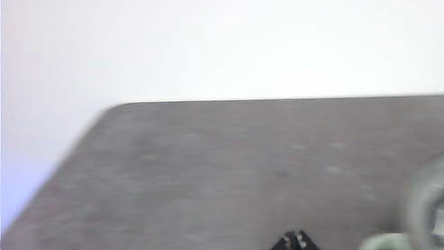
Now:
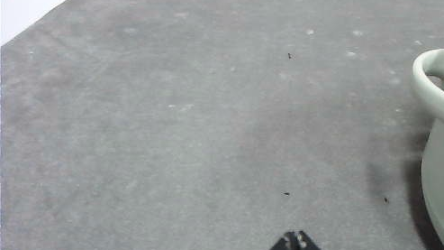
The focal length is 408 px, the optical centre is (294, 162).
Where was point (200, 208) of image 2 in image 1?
out of view
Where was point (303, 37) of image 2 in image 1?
[293, 153]
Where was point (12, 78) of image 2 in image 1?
[55, 215]
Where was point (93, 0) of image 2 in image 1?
[114, 123]
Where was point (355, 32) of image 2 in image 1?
[336, 144]
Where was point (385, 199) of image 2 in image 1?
out of view
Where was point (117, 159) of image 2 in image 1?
out of view
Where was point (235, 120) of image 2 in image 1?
[238, 247]
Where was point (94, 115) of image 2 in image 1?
[125, 249]
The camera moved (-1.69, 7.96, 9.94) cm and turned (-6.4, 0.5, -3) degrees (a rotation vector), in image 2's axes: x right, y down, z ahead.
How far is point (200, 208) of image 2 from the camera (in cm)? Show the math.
Match in image 1: out of view, so can't triangulate
Depth ≈ 28.9 cm
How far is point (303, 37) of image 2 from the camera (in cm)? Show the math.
Match in image 1: (293, 153)
Lens distortion: small
With the camera's turn undone = (293, 153) rotated by (6.4, -0.5, 3) degrees = (291, 107)
Shift in y = 107 − 37 = 70 px
Pixels from centre = 107 − 162 = -55 px
Depth = (focal length × move down − pixels from centre × move ahead) / shift = (408 × 7.96 − (-55) × 9.94) / 70 = (3247.68 − (-546.7)) / 70 = 3794.38 / 70 = 54.2 cm
